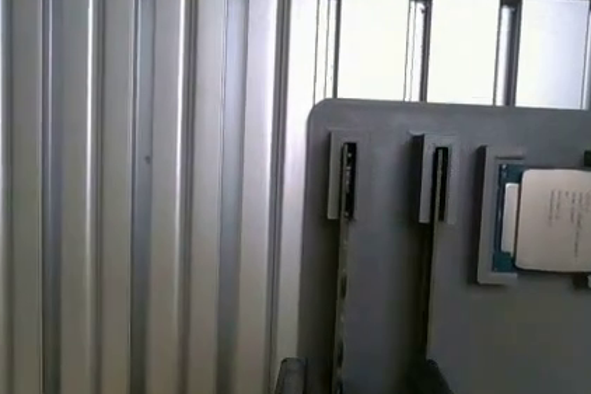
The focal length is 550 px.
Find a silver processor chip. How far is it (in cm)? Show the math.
Location: (565, 204)
Edges: (560, 270), (565, 170)
Apparent size = √((565 − 560)² + (270 − 170)²) = 100 px
Actual size ≈ 4.2 cm
Distance from the camera = focal length × actual size ÷ apparent size = 550 × 4.2 ÷ 100 = 23.1 cm
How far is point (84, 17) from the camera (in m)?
0.24
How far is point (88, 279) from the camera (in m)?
0.24
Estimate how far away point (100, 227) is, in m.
0.24
